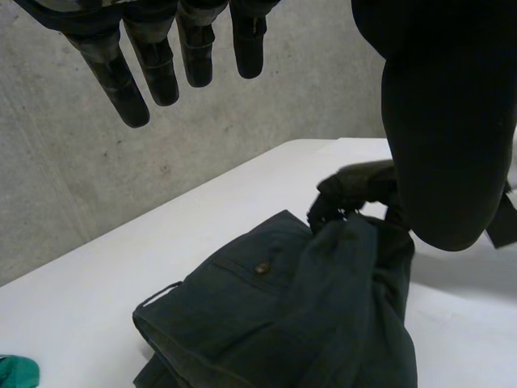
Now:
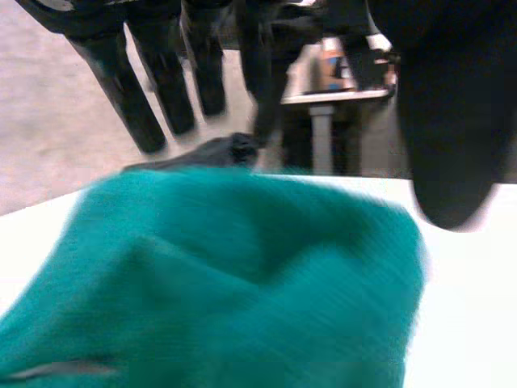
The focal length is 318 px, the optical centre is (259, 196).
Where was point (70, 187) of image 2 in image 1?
[245, 157]
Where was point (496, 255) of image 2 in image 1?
out of view
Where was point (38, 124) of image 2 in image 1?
[222, 105]
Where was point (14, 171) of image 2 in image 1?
[208, 147]
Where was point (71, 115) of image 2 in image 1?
[244, 94]
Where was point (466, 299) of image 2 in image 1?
out of view
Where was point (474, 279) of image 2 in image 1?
out of view
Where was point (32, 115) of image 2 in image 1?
[218, 99]
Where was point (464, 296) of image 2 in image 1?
out of view
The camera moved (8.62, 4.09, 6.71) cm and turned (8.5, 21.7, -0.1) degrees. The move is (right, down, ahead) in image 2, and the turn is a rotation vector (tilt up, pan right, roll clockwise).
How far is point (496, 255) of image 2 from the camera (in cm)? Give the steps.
Same point in image 1: out of view, so can't triangulate
Estimated depth ≈ 36.7 cm
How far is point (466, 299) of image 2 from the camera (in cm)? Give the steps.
Same point in image 1: out of view, so can't triangulate
Estimated depth ≈ 29.1 cm
